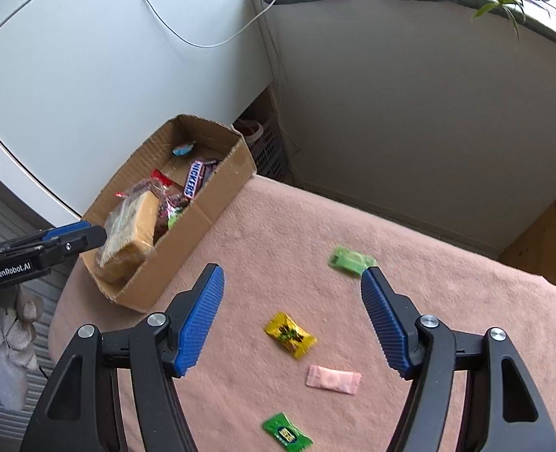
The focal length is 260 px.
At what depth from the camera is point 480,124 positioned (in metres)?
0.442

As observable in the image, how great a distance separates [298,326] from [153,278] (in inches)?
6.64

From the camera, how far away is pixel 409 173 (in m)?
0.731

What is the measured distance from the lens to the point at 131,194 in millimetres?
314

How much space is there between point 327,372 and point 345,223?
162 mm

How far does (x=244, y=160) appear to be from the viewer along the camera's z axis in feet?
1.038

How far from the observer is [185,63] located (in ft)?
1.388

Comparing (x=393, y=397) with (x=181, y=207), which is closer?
(x=393, y=397)

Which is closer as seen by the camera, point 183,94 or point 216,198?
point 216,198

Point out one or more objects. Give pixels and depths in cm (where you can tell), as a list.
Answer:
- pale green packet (349, 259): 26.0 cm
- pink-covered table (455, 295): 21.4 cm
- pink packet (333, 380): 20.7 cm
- cardboard box (227, 182): 30.6 cm
- wrapped cracker block (131, 228): 25.4 cm
- wooden crate (547, 240)

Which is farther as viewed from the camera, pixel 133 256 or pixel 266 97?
pixel 266 97

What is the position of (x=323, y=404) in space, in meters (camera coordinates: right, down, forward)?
(0.041, 0.174, 0.201)

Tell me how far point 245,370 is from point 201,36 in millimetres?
589

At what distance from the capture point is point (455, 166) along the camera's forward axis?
23.48 inches

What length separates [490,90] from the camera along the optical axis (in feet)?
1.158

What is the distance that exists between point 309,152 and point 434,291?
777 millimetres

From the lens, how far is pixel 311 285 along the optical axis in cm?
26.1

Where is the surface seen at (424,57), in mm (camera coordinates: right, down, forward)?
(313, -356, 394)
